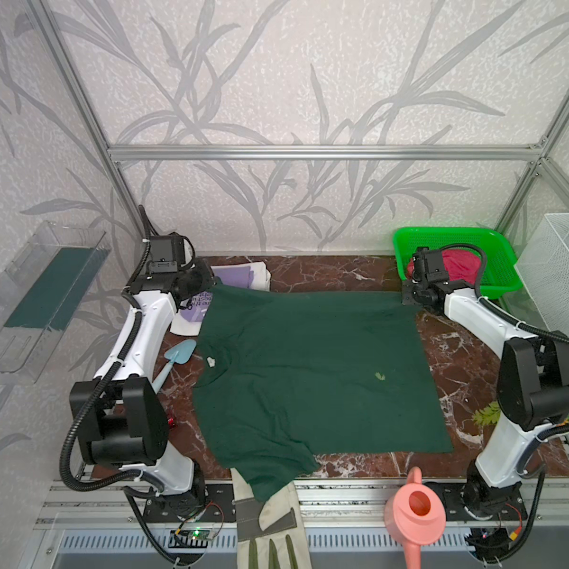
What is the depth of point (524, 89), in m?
0.872
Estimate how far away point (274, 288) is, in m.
1.150
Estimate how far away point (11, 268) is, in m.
0.676
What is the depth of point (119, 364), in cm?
47.1
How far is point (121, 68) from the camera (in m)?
0.824
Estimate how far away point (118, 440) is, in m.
0.454
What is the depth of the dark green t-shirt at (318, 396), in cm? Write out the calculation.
True size ~ 63.0 cm
Opposite edges: (202, 427), (433, 365)
Size in pixels = sqrt((433 - 202)**2 + (427 - 365)**2) = 239 px
Focal length ~ 350 px
Depth = focal length * true size / size in pixels = 350 * 63.0 / 239 = 92.3 cm
